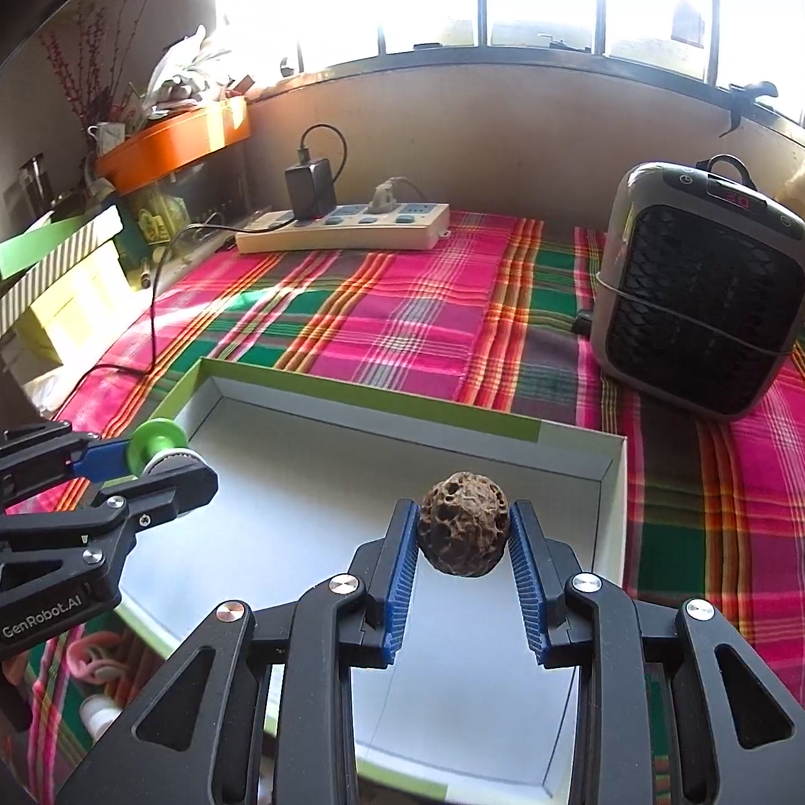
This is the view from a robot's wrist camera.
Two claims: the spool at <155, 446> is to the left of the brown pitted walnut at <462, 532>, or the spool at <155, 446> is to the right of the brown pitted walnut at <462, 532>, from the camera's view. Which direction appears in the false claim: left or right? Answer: right
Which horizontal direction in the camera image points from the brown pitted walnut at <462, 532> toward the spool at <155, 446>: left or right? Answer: left
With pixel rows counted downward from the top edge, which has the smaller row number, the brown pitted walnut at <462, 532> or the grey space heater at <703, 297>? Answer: the grey space heater
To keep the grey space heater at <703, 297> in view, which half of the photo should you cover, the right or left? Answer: left
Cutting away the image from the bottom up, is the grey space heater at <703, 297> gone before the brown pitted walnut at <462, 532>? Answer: no
